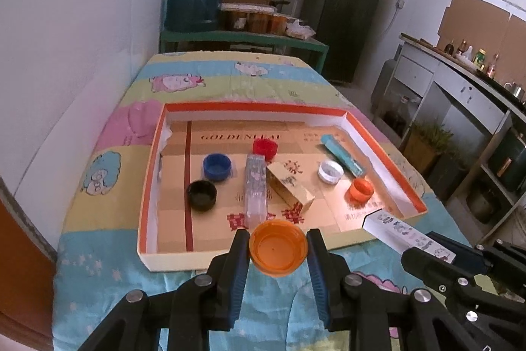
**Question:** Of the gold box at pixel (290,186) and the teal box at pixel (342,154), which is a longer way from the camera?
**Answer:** the teal box

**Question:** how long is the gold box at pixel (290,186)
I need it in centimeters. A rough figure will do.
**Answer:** roughly 6 cm

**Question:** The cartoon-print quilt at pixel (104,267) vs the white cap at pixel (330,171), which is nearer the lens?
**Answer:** the cartoon-print quilt

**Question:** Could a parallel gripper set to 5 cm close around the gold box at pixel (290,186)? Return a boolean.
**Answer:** true

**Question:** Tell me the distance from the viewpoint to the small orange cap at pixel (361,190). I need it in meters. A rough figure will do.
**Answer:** roughly 0.28 m

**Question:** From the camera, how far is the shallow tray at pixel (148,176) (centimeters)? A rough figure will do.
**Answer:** roughly 19 cm

